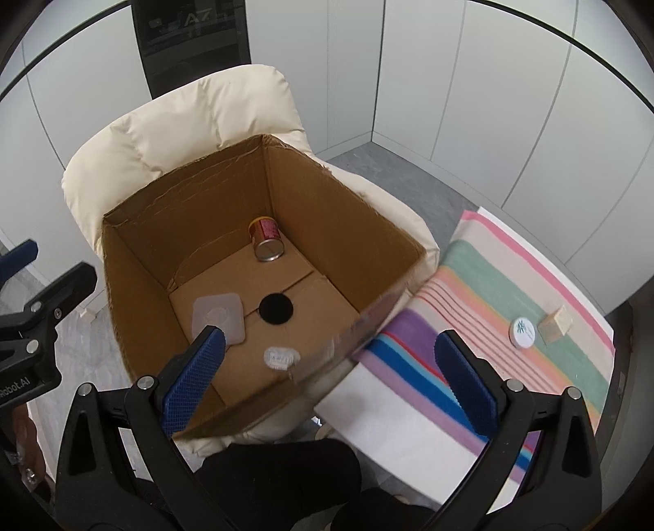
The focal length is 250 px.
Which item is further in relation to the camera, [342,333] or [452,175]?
[452,175]

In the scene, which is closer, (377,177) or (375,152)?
(377,177)

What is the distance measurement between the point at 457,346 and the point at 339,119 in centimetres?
134.5

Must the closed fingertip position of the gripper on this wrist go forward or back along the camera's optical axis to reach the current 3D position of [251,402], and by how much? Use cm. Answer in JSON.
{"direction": "forward", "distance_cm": 3.4}

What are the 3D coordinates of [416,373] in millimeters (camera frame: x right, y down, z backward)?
(124, 162, -313)

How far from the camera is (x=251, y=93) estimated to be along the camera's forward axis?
40.7 centimetres

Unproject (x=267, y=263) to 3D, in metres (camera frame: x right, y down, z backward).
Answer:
(-0.112, 0.010, -0.457)

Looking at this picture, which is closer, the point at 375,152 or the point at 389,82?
the point at 389,82

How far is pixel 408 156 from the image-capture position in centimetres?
134.1

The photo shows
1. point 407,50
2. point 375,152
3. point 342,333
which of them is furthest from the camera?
point 375,152

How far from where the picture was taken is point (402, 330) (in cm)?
34.7

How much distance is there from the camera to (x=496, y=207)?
1.065m

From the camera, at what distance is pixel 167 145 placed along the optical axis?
370mm

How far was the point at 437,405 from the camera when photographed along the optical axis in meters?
0.285

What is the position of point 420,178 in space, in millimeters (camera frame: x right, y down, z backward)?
(510, -442, -1277)

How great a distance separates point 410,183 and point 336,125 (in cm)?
50.2

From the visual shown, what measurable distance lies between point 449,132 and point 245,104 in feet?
3.415

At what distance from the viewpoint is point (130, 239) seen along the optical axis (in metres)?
0.289

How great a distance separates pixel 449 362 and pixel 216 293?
0.415m

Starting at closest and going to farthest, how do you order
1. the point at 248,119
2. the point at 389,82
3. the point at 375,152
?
the point at 248,119 < the point at 389,82 < the point at 375,152

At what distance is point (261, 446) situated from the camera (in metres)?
0.291

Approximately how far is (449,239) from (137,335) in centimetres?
112.8

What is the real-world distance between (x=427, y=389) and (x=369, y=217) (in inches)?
9.80

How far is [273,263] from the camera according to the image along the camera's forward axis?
18.06 inches

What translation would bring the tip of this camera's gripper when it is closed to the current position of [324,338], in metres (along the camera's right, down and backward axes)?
(-0.007, 0.089, -0.252)

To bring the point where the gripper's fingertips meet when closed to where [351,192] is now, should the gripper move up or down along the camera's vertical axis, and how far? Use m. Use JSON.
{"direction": "up", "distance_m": 0.106}

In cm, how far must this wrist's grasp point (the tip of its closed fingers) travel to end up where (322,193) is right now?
21.2
